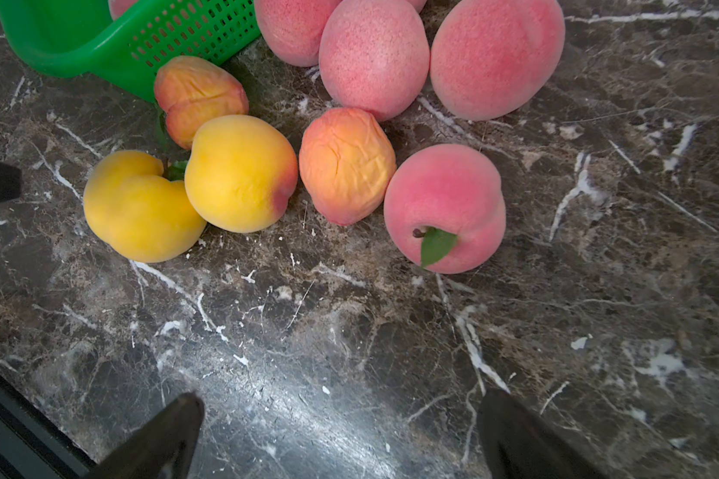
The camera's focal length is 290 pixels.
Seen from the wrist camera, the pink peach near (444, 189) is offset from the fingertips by 2.2 inches right.
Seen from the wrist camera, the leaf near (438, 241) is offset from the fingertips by 2.1 inches right.
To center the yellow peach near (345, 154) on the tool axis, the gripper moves 0.0 inches right and 2.0 inches up.
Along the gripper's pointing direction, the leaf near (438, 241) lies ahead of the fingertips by 3.4 inches.
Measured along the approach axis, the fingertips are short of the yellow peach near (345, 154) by 4.9 inches.
